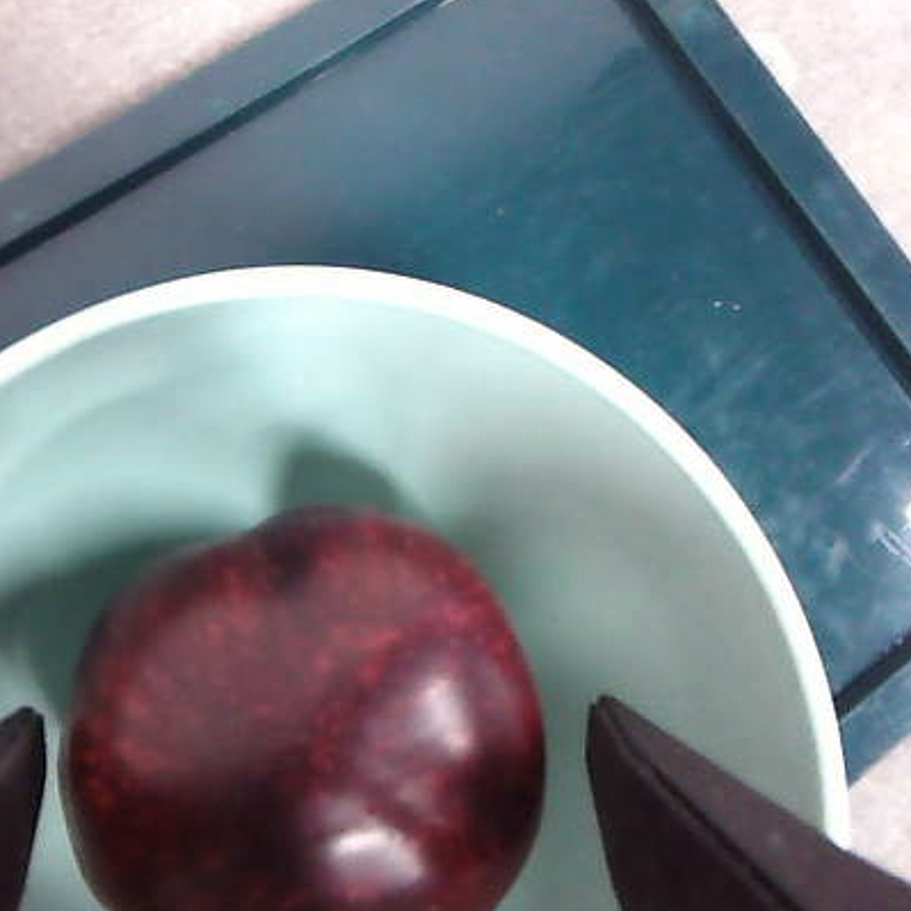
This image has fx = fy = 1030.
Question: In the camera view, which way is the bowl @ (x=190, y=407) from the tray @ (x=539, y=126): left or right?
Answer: left

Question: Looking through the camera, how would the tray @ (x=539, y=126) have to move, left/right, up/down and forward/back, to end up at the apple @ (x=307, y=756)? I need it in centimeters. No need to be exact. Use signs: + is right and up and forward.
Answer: (-4, -10, -8)

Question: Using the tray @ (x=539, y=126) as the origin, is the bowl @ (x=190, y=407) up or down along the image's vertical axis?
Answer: down

